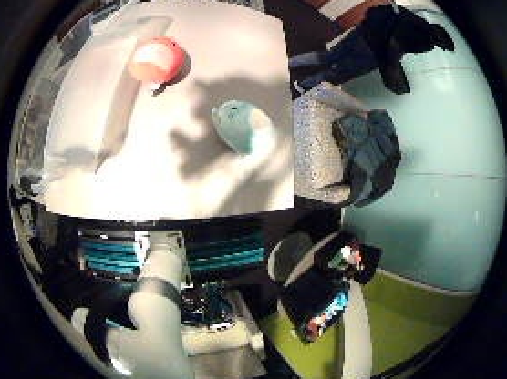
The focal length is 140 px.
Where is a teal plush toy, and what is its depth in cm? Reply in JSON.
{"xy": [243, 126], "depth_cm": 24.4}
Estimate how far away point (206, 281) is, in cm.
36.8
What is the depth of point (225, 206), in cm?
32.3
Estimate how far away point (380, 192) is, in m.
0.849
